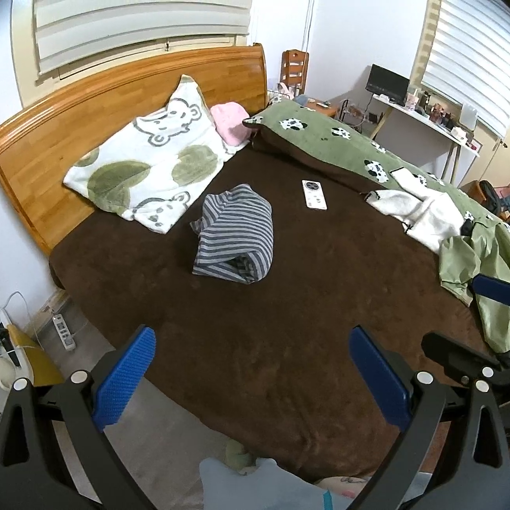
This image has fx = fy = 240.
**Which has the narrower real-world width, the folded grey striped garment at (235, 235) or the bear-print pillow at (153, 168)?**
the folded grey striped garment

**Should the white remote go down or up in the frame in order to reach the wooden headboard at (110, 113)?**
up

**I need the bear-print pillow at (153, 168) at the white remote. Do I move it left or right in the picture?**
right

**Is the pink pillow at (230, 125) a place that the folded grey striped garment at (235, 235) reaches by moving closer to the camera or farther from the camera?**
farther

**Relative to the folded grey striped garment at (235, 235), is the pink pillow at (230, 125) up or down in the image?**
up

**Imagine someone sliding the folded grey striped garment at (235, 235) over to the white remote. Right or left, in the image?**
right

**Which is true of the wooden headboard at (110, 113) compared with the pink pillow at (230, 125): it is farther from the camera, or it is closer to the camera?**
closer

